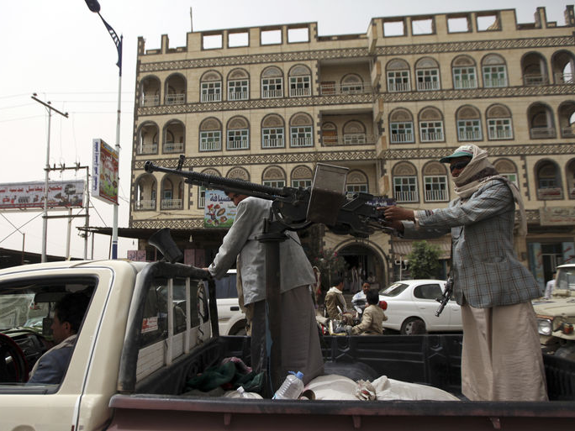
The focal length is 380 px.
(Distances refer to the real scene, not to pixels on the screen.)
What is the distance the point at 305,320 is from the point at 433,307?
831cm

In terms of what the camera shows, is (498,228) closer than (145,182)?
Yes

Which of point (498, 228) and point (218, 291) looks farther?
point (218, 291)

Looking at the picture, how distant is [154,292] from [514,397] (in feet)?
6.60

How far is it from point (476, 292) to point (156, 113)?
26239mm

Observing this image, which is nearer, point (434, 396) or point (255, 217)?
point (434, 396)

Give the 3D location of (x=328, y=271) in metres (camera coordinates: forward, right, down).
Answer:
(20.79, 2.20, 3.08)

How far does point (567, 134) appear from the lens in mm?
24410

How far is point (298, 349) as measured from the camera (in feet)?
7.87

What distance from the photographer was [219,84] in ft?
84.5

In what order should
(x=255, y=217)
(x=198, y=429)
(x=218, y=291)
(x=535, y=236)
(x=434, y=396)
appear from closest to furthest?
(x=198, y=429), (x=434, y=396), (x=255, y=217), (x=218, y=291), (x=535, y=236)

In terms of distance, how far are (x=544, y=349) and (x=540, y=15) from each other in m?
28.0

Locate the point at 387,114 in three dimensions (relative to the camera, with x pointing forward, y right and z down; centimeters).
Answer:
(2450, 638, -644)

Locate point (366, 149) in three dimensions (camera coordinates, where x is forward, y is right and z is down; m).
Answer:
(24.69, 5.04, -4.23)

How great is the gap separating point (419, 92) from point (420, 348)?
2454cm

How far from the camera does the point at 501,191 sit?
89.9 inches

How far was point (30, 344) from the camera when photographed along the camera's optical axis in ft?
9.32

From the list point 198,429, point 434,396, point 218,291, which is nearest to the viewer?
point 198,429

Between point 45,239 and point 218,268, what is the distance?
19424 mm

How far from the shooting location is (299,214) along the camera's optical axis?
7.59 ft

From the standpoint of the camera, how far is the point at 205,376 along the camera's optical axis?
6.94 feet

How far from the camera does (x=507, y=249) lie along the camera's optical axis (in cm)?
233

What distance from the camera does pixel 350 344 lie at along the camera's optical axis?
2.99 metres
